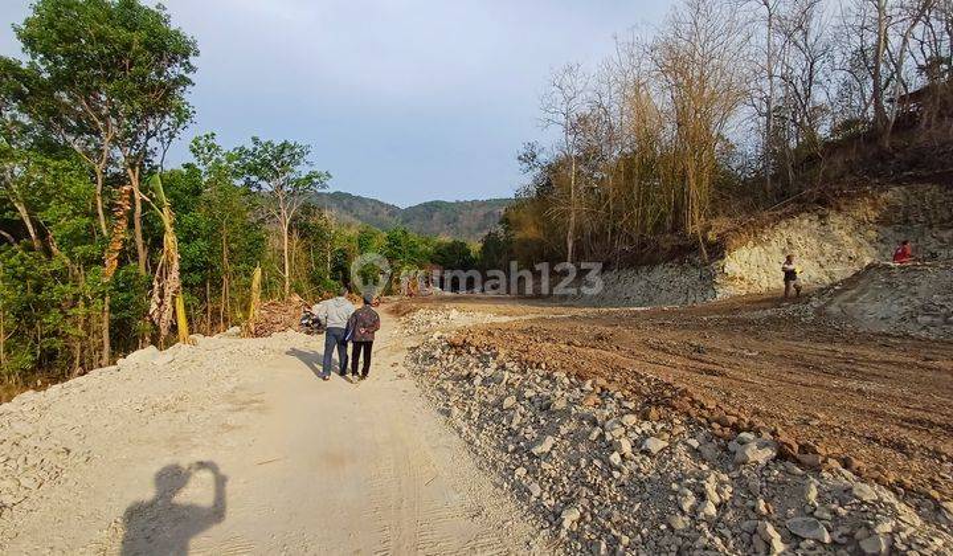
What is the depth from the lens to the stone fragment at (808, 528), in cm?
290.0
